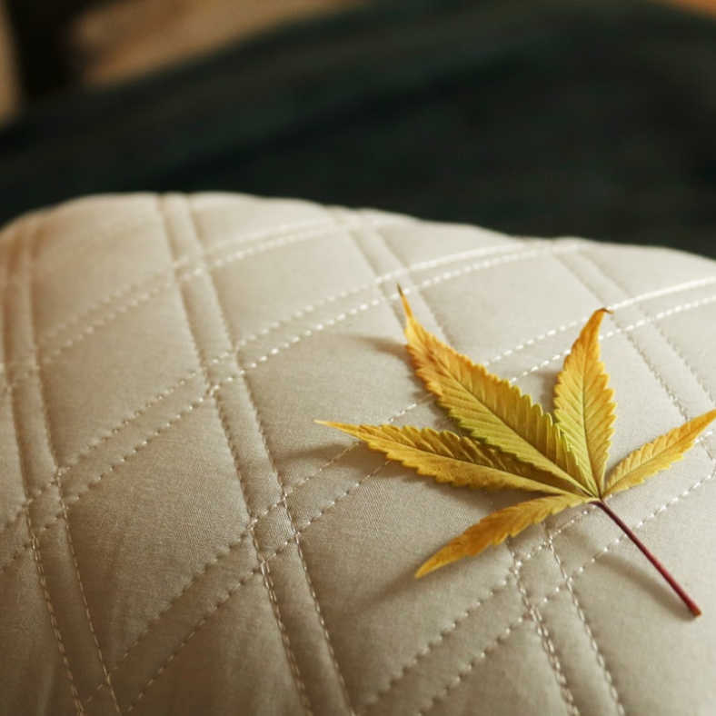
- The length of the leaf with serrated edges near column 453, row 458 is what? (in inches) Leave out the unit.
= 2.9
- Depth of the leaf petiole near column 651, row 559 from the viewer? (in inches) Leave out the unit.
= 11.9
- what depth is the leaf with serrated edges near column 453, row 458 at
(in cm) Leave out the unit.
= 32.6
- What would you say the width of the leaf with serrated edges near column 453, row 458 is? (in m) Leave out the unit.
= 0.013
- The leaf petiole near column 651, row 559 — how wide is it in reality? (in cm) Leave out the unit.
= 0.2
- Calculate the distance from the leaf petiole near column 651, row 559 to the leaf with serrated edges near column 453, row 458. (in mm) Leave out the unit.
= 59
